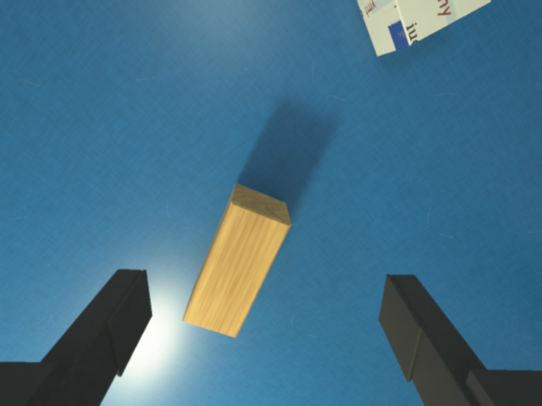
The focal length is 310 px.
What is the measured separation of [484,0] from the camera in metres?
0.172

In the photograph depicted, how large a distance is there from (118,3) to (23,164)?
14.1cm

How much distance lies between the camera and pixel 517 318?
0.311m

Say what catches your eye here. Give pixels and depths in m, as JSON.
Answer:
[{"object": "block", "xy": [237, 260], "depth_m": 0.222}]

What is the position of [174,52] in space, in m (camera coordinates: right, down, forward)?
(-0.068, -0.107, 0.220)

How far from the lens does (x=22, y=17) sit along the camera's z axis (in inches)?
8.22

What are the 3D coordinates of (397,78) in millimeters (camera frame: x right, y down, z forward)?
(95, -93, 232)

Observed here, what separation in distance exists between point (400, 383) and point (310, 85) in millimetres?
319

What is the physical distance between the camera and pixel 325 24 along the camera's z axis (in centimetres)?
21.8

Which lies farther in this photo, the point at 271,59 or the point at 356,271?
the point at 356,271

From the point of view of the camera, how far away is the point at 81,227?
0.851ft

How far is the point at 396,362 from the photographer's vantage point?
323 mm

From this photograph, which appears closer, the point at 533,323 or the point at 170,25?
the point at 170,25

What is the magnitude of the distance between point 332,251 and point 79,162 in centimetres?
22.1

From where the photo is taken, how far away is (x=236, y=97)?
0.231m

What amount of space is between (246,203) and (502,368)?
339 mm

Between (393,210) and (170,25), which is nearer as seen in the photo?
(170,25)

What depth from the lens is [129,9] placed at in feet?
0.689
